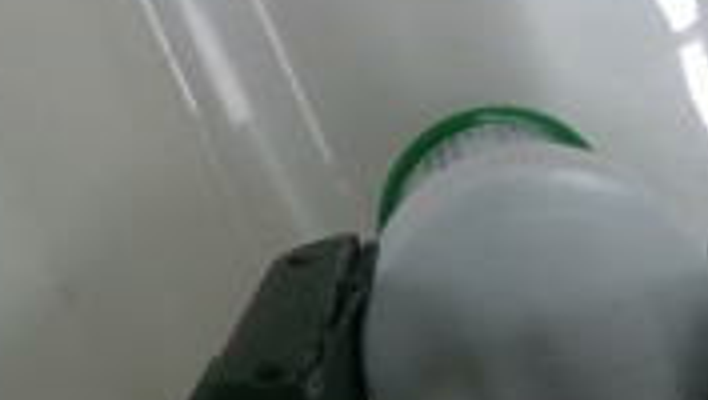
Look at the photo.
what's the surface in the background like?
smooth and pale grey, with shiny streaks
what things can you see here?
a whitish round container with a green rim, and a dark gripper finger
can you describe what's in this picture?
a dark gripper finger is up against a whitish round container with a green rim, over a pale, shiny surface.
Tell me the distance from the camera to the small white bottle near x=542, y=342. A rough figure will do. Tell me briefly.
9 cm or so.
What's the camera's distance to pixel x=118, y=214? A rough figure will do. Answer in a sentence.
It's about 18 cm away.
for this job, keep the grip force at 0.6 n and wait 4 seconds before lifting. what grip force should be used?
0.6 n
